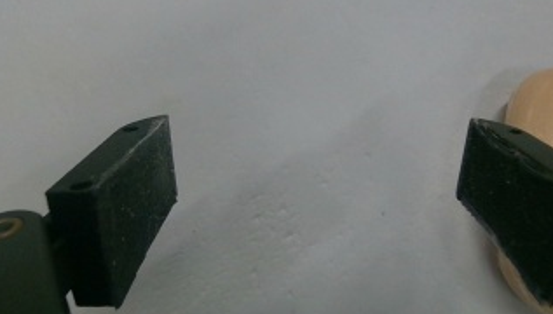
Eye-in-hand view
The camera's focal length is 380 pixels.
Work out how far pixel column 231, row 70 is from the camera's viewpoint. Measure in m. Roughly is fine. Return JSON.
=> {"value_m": 0.15}
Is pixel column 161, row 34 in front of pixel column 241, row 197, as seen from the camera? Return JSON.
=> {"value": false}
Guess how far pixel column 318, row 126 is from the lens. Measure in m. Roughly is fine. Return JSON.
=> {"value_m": 0.14}
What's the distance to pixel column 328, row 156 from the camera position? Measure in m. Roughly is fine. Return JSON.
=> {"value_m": 0.14}
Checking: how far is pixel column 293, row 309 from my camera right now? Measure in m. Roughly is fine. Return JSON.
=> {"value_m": 0.12}
